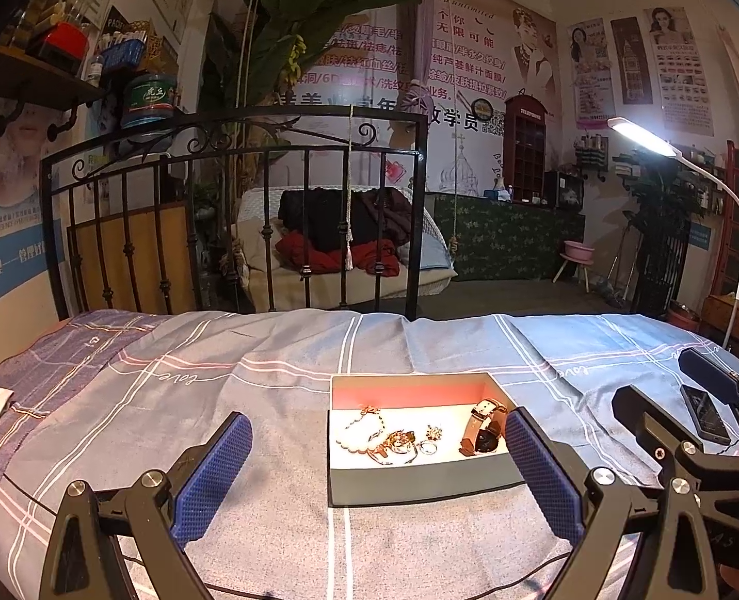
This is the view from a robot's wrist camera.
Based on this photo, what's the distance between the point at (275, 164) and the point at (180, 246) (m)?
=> approx. 1.824 m
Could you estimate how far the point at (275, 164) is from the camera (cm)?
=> approx. 235.8 cm
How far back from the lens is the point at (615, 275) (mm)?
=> approx. 2410 mm
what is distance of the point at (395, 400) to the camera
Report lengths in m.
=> approx. 0.373 m
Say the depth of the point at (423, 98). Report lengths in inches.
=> approx. 85.0 in
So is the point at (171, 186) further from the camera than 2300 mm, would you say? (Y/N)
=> N
